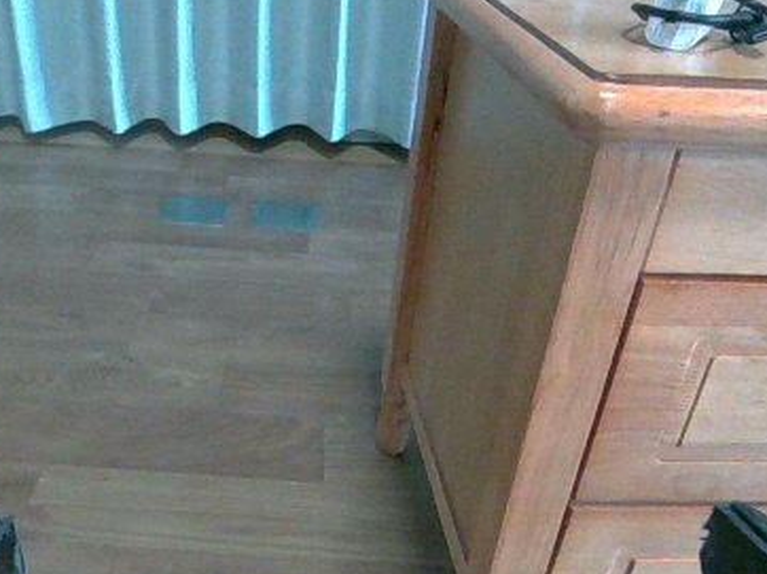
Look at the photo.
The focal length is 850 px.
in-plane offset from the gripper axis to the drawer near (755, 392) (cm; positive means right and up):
(+25.1, -16.9)
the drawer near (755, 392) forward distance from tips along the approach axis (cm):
30.9
